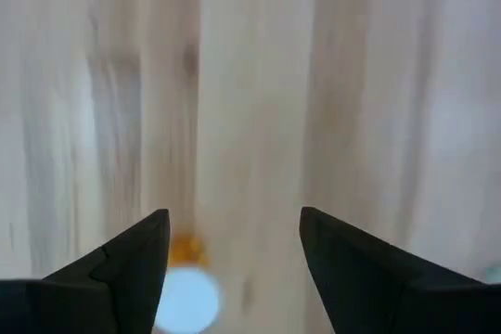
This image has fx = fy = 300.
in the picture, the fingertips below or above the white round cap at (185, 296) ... above
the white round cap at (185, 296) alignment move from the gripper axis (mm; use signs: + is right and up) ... -24, -80
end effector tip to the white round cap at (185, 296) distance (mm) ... 97
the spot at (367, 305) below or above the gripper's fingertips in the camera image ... below
